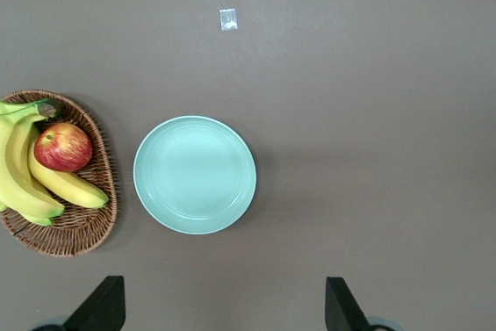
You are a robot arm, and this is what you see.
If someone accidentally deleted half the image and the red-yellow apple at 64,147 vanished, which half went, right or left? left
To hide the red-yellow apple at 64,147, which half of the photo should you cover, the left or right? left
